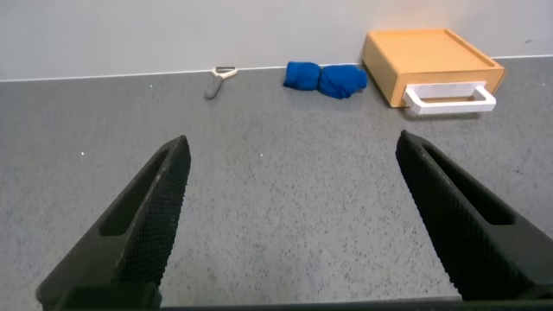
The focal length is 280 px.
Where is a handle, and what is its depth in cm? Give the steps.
Location: (463, 89)
Edges: (405, 100), (492, 95)
Size in the image = sqrt((492 - 405)**2 + (100 - 95)**2) = 87 px
True size ~ 15.3 cm
Depth = focal length * true size / size in the image = 280 * 15.3 / 87 = 49.2 cm
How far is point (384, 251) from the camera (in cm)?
33.8
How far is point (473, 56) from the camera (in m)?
0.554
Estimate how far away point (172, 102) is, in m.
0.605
